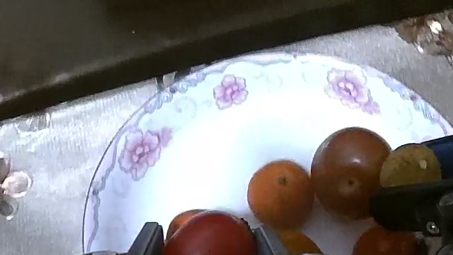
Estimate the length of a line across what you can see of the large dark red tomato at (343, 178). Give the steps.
True span ≈ 3.9 cm
Edges: (332, 212), (361, 127)
Apparent span = sqrt((361 - 332)^2 + (212 - 127)^2) = 90 px
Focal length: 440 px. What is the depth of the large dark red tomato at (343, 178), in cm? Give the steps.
Depth = focal length * true span / apparent span = 440 * 3.9 / 90 = 19.1 cm
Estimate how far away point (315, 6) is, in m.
0.273
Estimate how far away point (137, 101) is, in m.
0.264
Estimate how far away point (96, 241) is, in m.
0.185
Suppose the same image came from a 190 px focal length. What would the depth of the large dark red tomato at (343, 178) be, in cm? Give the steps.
Depth = focal length * true span / apparent span = 190 * 3.9 / 90 = 8.2 cm
